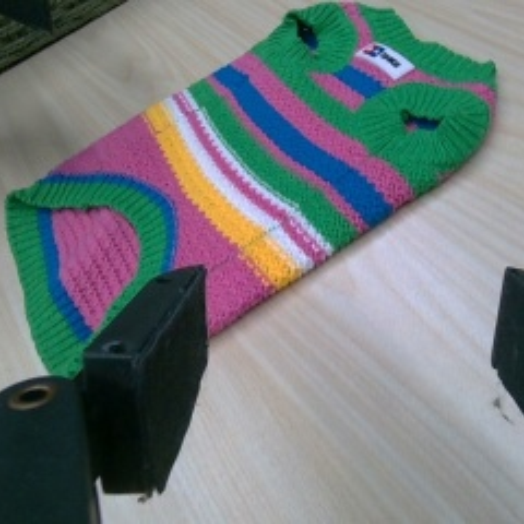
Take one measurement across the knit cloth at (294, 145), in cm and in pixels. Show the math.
True span: about 26.2 cm
Edges: (28, 318), (444, 49)
Apparent span = sqrt((444 - 28)^2 + (318 - 49)^2) = 495 px
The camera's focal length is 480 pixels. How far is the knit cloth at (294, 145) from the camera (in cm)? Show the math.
Depth = focal length * true span / apparent span = 480 * 26.2 / 495 = 25.4 cm
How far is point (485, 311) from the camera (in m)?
0.190
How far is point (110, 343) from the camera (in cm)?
7.0
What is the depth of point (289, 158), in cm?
24.7
